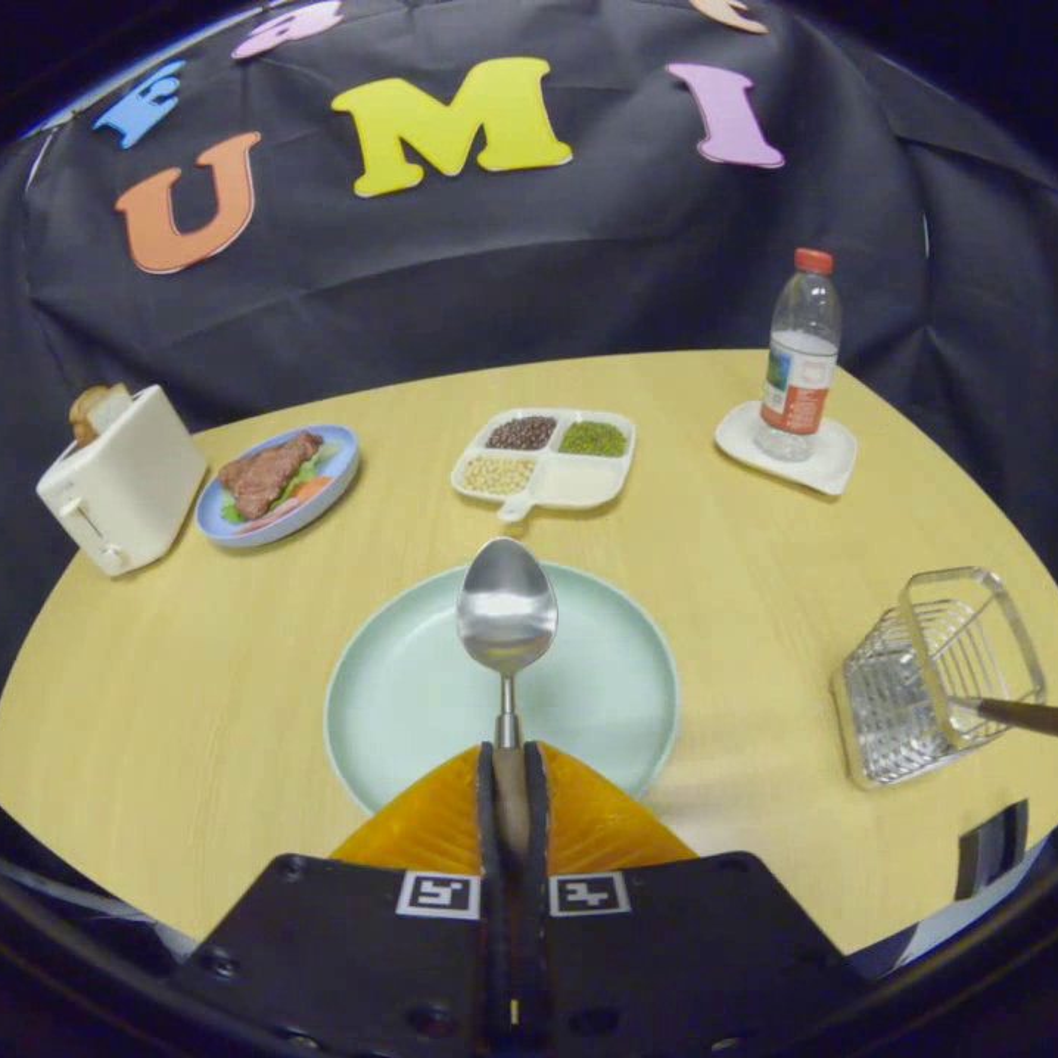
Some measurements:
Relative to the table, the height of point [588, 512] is 0.0 inches.
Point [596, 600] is 0.7 inches above the table.
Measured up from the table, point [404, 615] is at 0.8 inches.
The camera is 10.3 inches above the table.
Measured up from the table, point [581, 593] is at 0.7 inches.
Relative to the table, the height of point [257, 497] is 1.3 inches.
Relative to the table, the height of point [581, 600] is 0.6 inches.
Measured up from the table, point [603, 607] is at 0.7 inches.
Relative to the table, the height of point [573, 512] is 0.0 inches.
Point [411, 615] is 0.7 inches above the table.
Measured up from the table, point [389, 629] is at 0.8 inches.
